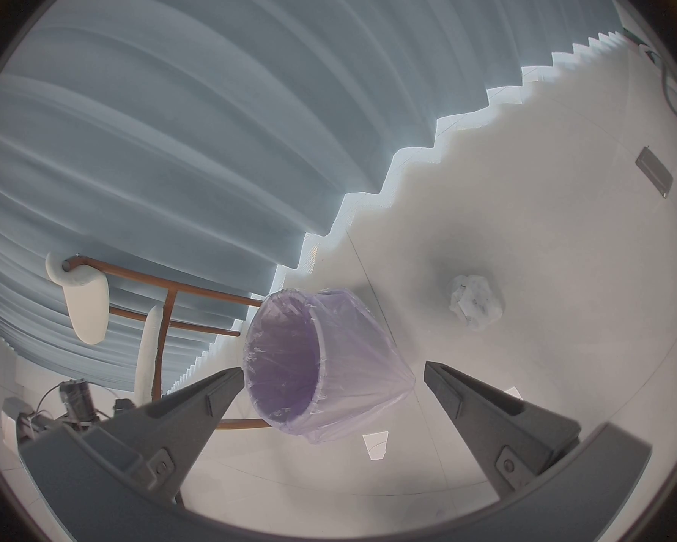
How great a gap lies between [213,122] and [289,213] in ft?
0.98

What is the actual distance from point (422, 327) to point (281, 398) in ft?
1.04

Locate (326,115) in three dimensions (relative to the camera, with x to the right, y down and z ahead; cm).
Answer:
(-2.4, -33.5, 35.7)

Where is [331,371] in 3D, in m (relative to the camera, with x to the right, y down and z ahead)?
(-0.009, 0.127, 0.232)

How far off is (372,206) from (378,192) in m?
0.06

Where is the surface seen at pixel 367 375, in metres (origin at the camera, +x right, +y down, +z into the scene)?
(0.041, 0.144, 0.250)

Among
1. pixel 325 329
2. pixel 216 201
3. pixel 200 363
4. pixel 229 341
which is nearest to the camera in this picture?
pixel 325 329

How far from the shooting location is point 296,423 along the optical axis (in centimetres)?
22.7

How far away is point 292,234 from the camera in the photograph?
2.200ft

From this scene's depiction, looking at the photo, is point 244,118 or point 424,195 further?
point 424,195

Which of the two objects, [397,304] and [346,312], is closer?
[346,312]

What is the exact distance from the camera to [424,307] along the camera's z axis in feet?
1.32

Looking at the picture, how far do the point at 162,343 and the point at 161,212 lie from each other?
1.322 ft

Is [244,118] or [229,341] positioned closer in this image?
[244,118]

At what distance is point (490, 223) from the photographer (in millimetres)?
350

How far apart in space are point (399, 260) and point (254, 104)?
0.50m

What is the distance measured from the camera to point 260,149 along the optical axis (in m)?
0.41

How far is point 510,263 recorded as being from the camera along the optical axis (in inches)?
12.07

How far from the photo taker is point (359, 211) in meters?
0.62

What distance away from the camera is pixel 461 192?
0.41 metres

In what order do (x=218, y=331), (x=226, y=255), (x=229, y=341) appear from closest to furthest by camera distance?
(x=226, y=255)
(x=218, y=331)
(x=229, y=341)

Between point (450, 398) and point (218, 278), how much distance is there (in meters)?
0.74

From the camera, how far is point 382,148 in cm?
50.8
